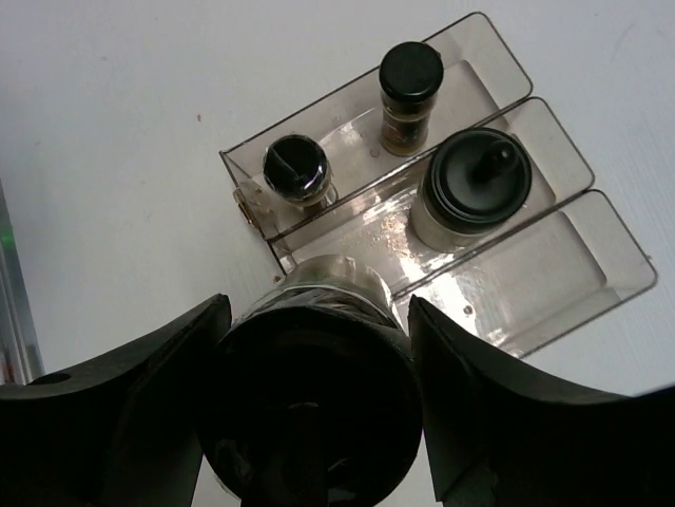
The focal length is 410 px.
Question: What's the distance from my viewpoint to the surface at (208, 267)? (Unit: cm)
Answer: Estimated at 37.1 cm.

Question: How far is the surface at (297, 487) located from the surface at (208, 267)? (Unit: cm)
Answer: approx 31.8 cm

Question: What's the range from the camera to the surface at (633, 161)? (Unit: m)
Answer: Around 0.344 m.

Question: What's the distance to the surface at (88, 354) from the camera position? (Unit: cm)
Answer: Estimated at 37.4 cm.

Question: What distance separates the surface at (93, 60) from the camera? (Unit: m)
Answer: I'd say 0.406 m.

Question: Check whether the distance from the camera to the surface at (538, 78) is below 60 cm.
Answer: yes

